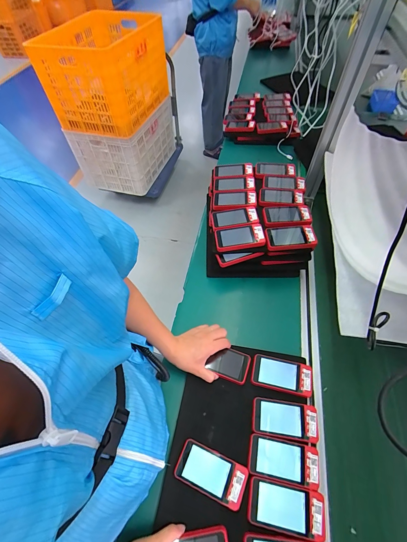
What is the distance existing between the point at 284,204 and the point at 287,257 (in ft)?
0.500

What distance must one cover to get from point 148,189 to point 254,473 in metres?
1.673

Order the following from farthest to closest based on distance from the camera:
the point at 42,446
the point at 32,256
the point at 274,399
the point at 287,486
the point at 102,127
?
the point at 102,127
the point at 274,399
the point at 287,486
the point at 32,256
the point at 42,446

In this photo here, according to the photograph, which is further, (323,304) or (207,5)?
(207,5)

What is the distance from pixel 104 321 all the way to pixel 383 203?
676 millimetres

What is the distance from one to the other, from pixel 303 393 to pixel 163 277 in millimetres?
1462

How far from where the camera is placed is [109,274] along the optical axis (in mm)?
271

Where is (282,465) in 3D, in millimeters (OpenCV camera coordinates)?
(138, 342, 462)

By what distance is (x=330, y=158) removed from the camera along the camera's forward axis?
0.725 metres

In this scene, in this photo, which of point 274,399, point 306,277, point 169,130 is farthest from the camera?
point 169,130

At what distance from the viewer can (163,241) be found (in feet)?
6.031

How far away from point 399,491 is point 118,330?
531mm

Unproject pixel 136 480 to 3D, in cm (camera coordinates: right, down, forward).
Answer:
(-8.2, 25.7, 32.2)

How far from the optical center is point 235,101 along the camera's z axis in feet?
4.041

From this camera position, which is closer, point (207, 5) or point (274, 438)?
point (274, 438)

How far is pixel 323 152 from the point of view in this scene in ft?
2.509

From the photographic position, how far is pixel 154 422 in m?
0.379

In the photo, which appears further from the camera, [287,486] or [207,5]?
[207,5]

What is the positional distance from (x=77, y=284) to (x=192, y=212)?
1713 millimetres

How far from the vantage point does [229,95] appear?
187.7 cm

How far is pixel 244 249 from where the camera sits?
2.149 ft

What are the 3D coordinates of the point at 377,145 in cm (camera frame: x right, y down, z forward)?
(49.0, -35.4, 74.0)

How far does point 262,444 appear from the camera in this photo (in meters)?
0.483
